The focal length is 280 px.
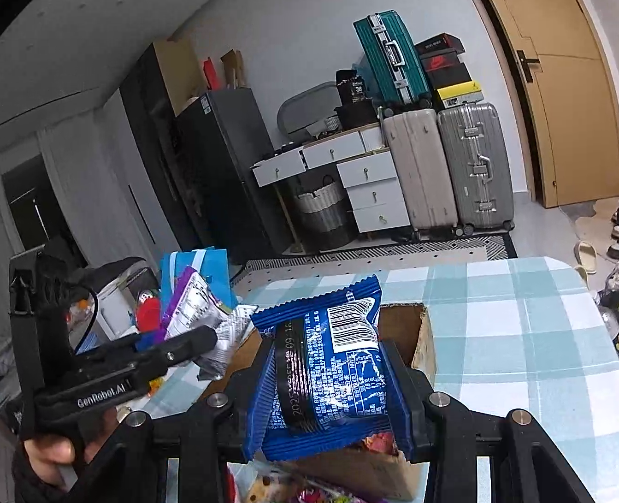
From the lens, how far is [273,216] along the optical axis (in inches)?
95.60

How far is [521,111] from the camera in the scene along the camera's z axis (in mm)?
1489

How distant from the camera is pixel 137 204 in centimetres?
314.9

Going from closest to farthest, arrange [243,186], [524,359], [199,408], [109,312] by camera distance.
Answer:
[199,408] < [524,359] < [109,312] < [243,186]

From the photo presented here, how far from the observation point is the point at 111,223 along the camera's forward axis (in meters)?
2.976

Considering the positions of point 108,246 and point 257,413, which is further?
point 108,246

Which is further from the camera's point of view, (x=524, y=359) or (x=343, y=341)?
(x=524, y=359)

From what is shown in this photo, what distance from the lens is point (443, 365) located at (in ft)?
1.032

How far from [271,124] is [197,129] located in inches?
27.74

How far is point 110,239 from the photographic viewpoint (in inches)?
116.68

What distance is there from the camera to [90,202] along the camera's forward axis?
275.2 centimetres

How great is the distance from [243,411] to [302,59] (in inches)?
105.94

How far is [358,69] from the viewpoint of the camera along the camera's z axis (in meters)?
1.787

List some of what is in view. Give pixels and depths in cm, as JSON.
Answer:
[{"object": "dark blue foil biscuit packet", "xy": [332, 363], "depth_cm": 10.7}]

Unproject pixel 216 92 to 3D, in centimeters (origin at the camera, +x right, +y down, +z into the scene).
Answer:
(-79.0, -134.3, 202.7)

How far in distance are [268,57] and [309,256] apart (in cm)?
192.7

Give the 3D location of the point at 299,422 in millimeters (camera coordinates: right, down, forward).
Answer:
(-5, 66, 96)

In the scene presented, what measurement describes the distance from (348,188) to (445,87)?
38.80 inches
